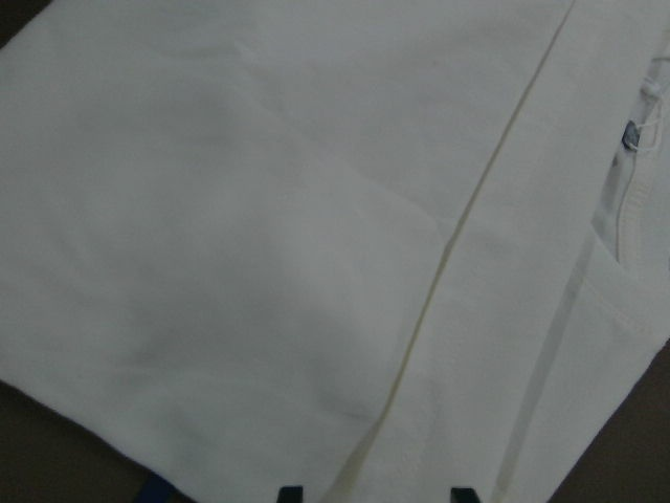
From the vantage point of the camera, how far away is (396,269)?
0.690ft

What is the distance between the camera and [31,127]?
0.647 feet

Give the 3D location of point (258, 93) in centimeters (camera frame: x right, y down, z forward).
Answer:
(-3.5, -7.1, 21.9)

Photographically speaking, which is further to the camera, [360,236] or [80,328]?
[360,236]

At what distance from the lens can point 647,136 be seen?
10.14 inches

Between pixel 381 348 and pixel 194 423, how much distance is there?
0.077 meters

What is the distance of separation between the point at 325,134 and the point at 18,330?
0.145 metres

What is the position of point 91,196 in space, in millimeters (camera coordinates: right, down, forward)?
(-98, -21, 193)

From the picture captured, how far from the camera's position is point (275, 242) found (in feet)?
0.663

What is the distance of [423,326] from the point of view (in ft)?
0.672

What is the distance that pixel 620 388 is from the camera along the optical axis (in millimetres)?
212

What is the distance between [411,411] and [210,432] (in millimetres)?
78

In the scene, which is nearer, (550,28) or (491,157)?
(491,157)

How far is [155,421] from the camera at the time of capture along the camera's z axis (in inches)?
6.90

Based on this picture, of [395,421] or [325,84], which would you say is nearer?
[395,421]

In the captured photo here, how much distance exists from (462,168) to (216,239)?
0.120 m

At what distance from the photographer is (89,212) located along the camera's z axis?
0.191 m

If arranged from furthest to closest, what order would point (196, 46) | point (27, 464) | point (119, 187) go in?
point (196, 46) → point (119, 187) → point (27, 464)

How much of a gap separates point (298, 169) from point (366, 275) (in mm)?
55

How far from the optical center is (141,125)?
0.205 meters

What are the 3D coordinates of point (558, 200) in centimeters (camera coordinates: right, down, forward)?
(10.8, -2.4, 23.6)

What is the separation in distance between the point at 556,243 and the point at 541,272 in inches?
0.70

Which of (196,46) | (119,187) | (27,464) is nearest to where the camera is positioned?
(27,464)
